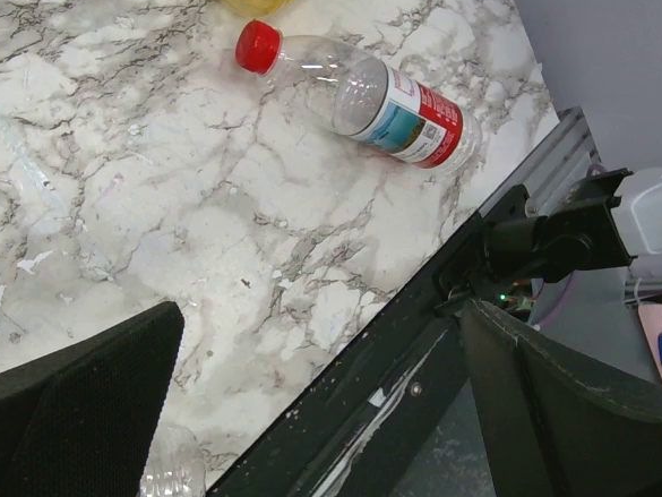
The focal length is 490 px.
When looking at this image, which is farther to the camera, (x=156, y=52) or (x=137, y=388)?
(x=156, y=52)

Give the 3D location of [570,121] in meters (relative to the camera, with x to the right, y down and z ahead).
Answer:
(0.335, -0.177, 0.673)

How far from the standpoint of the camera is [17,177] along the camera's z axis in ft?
0.874

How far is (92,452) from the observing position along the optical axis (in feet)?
0.317

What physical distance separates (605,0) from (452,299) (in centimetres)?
43.4

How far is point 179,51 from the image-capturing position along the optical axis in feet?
1.084

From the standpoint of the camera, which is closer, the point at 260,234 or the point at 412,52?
the point at 260,234

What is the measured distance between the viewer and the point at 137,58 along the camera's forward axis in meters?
0.313

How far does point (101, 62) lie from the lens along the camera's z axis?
11.76 inches

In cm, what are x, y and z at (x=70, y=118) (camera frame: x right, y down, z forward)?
(-15.0, -7.5, 28.5)

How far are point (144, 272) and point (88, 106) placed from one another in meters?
0.103

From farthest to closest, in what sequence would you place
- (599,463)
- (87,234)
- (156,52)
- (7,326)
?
1. (156,52)
2. (87,234)
3. (7,326)
4. (599,463)

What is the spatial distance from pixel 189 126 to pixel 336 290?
0.542 ft

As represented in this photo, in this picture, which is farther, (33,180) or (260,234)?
(260,234)

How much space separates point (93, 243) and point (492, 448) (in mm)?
250

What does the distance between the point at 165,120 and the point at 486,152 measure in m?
0.360

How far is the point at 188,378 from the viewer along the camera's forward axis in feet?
1.031

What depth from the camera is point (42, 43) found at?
28.0cm

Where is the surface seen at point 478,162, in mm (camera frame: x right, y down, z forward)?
(161, -94, 532)

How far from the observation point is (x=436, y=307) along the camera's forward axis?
1.523 ft

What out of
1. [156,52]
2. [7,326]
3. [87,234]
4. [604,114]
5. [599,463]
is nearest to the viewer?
[599,463]

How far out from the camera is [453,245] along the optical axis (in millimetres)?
492
